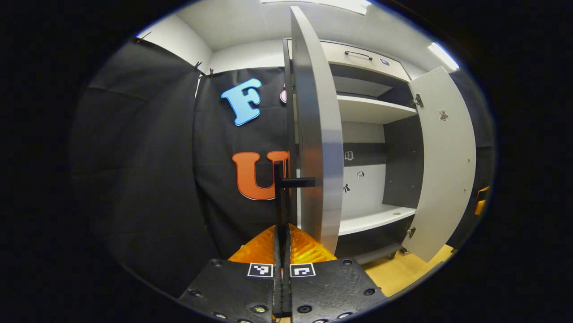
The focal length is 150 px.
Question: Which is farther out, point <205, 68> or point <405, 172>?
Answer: point <205, 68>

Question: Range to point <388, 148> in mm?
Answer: about 575 millimeters

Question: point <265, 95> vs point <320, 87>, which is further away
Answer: point <265, 95>

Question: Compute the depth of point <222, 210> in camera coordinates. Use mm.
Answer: about 756 millimeters

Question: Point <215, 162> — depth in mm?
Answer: about 747 millimeters

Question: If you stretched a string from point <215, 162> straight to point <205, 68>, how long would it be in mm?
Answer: about 793 millimeters

